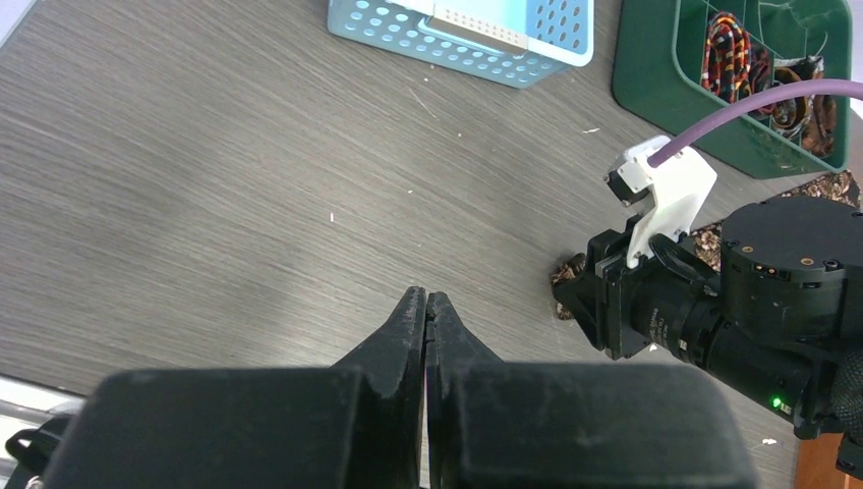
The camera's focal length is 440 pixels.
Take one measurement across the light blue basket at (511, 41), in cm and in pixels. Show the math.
Physical size ≈ 18.1 cm
Opposite edges: (367, 44), (592, 44)
Apparent size = 592 - 367 = 225 px
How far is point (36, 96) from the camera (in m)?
0.268
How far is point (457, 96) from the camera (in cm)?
39.3
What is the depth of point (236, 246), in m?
0.308
